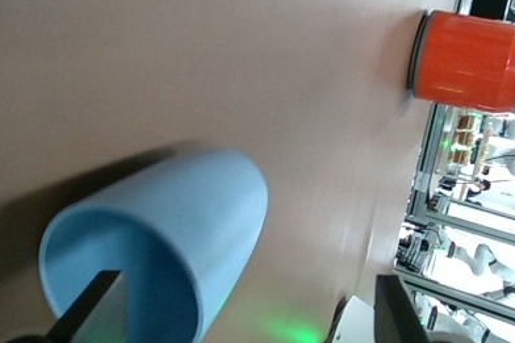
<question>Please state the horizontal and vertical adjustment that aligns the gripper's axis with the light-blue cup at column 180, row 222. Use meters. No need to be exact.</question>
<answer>0.03 metres to the left, then 0.02 metres up</answer>
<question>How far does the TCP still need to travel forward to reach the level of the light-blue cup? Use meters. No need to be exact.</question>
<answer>approximately 0.04 metres</answer>
